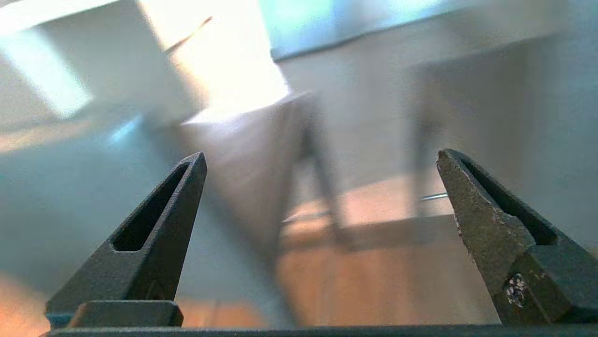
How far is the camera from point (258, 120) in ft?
1.829

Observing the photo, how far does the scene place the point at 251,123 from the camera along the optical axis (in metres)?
0.557

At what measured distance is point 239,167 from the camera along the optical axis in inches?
18.16

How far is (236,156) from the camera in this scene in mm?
481

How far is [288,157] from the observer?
17.95 inches

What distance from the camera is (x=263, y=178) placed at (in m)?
0.430

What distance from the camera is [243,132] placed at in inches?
20.88

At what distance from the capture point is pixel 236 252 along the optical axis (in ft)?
0.908
